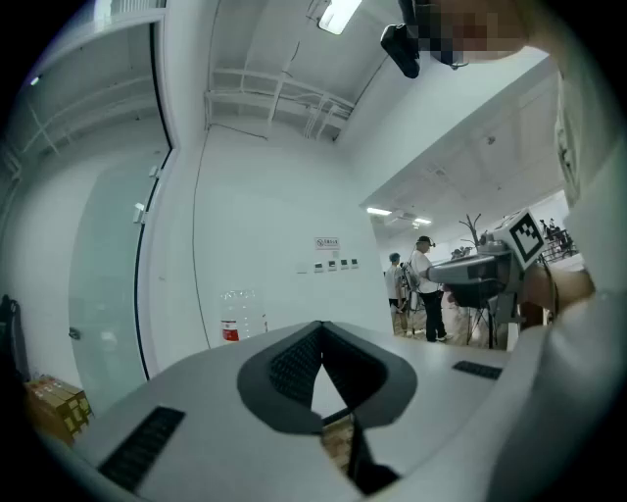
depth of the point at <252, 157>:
1280 mm
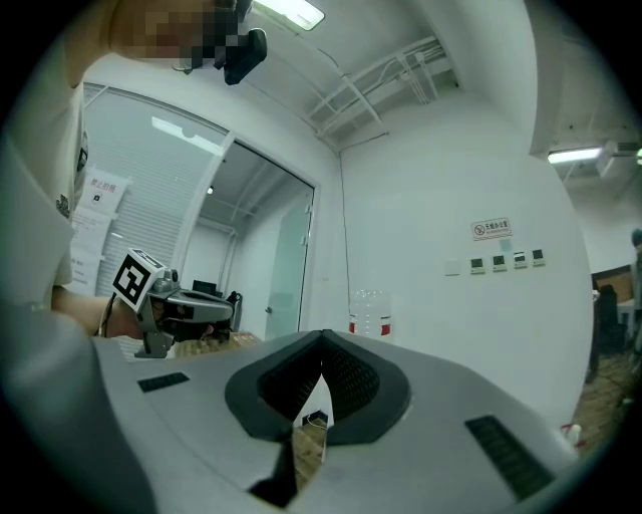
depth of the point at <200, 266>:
3514 mm
